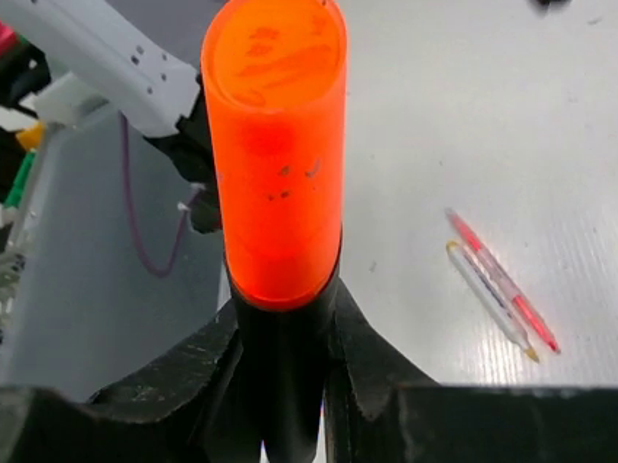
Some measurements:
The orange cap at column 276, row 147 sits 69 millimetres from the camera.
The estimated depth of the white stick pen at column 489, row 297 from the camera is 427 millimetres.
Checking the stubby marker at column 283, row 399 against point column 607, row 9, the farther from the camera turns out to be point column 607, row 9.
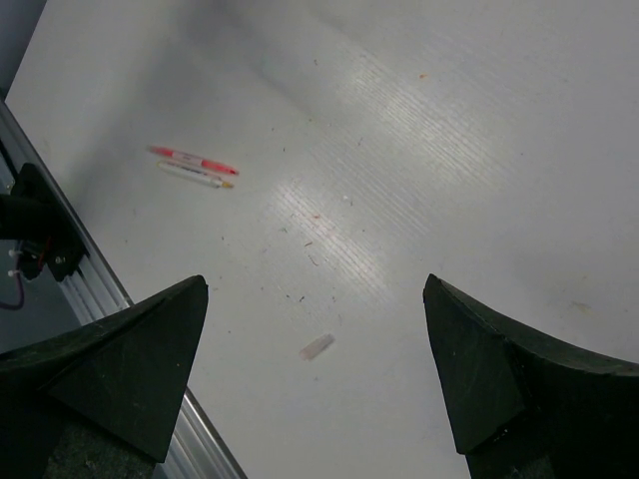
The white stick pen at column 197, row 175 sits 439 millimetres from the camera.
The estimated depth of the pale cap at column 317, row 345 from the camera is 363 millimetres.
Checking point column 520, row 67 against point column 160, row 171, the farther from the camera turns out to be point column 160, row 171.
